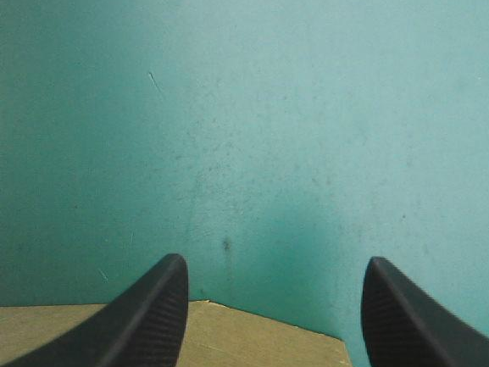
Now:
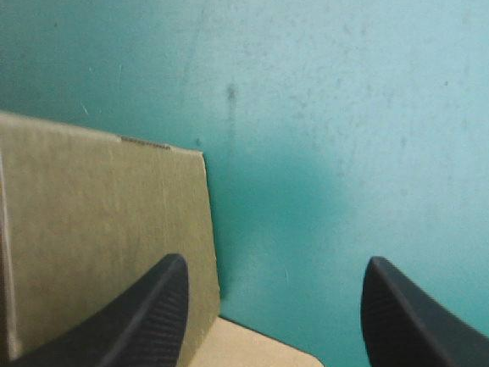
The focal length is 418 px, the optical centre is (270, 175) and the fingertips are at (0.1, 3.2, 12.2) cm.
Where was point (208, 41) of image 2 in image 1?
[203, 204]
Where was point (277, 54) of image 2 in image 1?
[261, 208]
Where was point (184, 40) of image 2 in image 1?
[183, 206]
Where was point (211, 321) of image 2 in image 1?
out of view
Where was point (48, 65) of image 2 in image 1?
[71, 241]
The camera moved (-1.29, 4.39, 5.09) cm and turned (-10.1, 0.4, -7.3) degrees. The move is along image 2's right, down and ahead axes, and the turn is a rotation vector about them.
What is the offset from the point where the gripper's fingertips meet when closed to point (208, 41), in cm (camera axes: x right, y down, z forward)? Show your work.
Same point in image 1: (203, 204)
Lens distortion: small
With the camera's turn undone = (203, 204) rotated by (10.1, -0.4, 7.3) degrees = (201, 121)
Shift in y = 121 - 41 = 80 px
Pixels from centre = 121 - 175 = -54 px
Depth = (focal length · move down - pixels from centre · move ahead) / shift = (418 · 4.39 - (-54) · 5.09) / 80 = (1835.02 - (-274.86)) / 80 = 2109.88 / 80 = 26.4 cm
Right of the camera = (x - centre x) · depth / focal length = (208 - 270) · 26.4 / 418 = -3.9 cm
Down from the camera = (y - centre y) · depth / focal length = (41 - 175) · 26.4 / 418 = -8.5 cm
From the fingertips = (right, down, depth) - fingertips = (-3.9, -8.5, 26.4) - (0.1, 3.2, 12.2) = (-4.0, -11.7, 14.2) cm
Is that point where the fingertips would close? no
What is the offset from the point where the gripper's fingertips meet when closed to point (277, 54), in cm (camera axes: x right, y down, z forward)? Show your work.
Same point in image 1: (261, 208)
Lens distortion: small
With the camera's turn undone = (261, 208) rotated by (10.1, -0.4, 7.3) degrees = (259, 133)
Shift in y = 133 - 54 = 79 px
Pixels from centre = 133 - 175 = -42 px
Depth = (focal length · move down - pixels from centre · move ahead) / shift = (418 · 4.39 - (-42) · 5.09) / 79 = (1835.02 - (-213.78)) / 79 = 2048.8 / 79 = 25.9 cm
Right of the camera = (x - centre x) · depth / focal length = (277 - 270) · 25.9 / 418 = 0.4 cm
Down from the camera = (y - centre y) · depth / focal length = (54 - 175) · 25.9 / 418 = -7.5 cm
From the fingertips = (right, down, depth) - fingertips = (0.4, -7.5, 25.9) - (0.1, 3.2, 12.2) = (0.3, -10.7, 13.7) cm
Is that point where the fingertips would close? no
